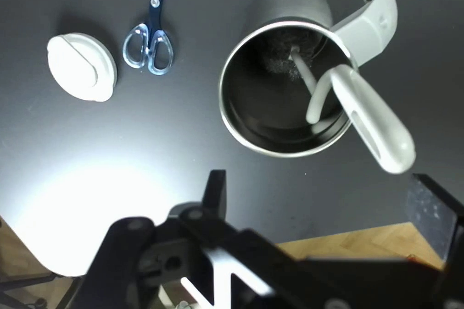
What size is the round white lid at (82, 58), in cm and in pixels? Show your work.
Actual size ≈ 8.8 cm
Endpoints: (82, 33), (82, 99)
Apparent size = 99 - 33 = 66 px
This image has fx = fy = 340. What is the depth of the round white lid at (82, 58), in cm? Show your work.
Depth = focal length × actual size / apparent size = 340 × 8.8 / 66 = 45.3 cm
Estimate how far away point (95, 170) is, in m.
0.540
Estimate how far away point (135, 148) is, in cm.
51.2
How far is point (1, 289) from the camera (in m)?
1.837
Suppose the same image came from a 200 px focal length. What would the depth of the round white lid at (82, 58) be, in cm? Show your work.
Depth = focal length × actual size / apparent size = 200 × 8.8 / 66 = 26.7 cm
